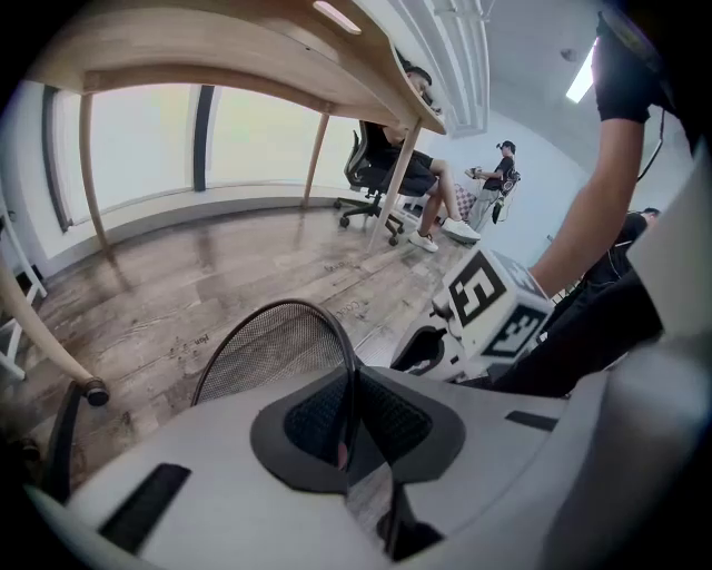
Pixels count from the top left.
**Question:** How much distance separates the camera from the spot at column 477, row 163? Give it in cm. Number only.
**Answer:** 191.1

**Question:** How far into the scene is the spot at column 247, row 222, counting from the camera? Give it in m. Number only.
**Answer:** 0.808

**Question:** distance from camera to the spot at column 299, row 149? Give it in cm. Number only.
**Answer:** 115.9

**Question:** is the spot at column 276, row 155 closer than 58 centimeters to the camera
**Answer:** Nope.

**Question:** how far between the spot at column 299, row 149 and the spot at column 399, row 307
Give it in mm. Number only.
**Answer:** 1489

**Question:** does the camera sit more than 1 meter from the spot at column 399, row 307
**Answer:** Nope.

